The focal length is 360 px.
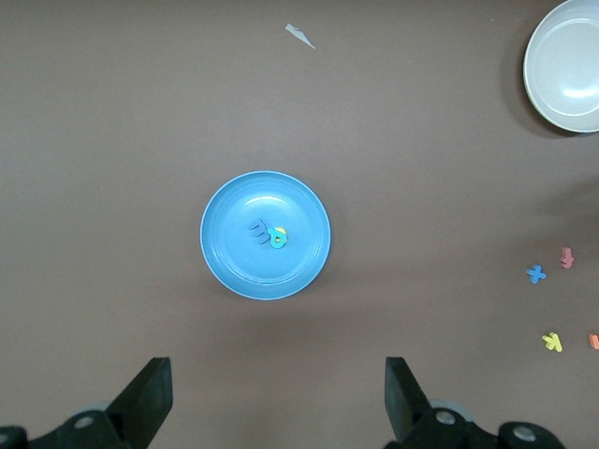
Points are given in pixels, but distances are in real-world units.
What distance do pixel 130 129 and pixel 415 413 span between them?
0.571 metres

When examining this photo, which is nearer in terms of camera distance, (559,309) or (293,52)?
(293,52)

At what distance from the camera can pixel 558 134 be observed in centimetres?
57.2

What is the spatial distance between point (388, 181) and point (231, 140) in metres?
0.253

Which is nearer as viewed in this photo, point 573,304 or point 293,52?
point 293,52

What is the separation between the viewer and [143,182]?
0.560 metres

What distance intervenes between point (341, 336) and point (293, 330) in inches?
3.09

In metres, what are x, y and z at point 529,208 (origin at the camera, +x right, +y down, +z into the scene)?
(0.367, -0.033, 0.582)

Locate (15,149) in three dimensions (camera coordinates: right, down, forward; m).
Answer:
(-0.439, -0.122, 0.550)

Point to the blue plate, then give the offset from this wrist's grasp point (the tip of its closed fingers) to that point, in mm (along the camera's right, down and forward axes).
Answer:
(226, 271), offset (-108, 5, 397)

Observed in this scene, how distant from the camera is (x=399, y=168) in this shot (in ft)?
1.869

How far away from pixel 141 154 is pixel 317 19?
0.339 m

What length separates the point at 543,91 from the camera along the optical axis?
56.4 centimetres

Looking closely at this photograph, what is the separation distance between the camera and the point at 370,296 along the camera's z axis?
0.587 meters

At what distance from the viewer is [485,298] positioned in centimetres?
59.3

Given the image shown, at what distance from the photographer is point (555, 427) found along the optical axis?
61.7 centimetres

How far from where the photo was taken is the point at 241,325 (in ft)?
1.921
